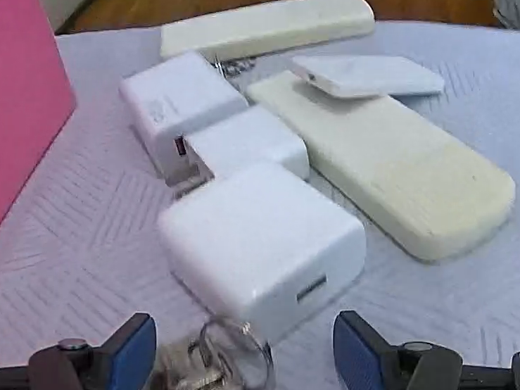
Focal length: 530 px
1. Check whether the width of the white charger at (x=263, y=248) is under 20 mm.
no
2. Which of the white remote at (x=341, y=76) and the white charger at (x=263, y=248) is at the front, depth-wise?
the white charger
3. What is the distance between the white remote at (x=341, y=76) and the white charger at (x=263, y=248), measured point to point (mm)?
111 mm
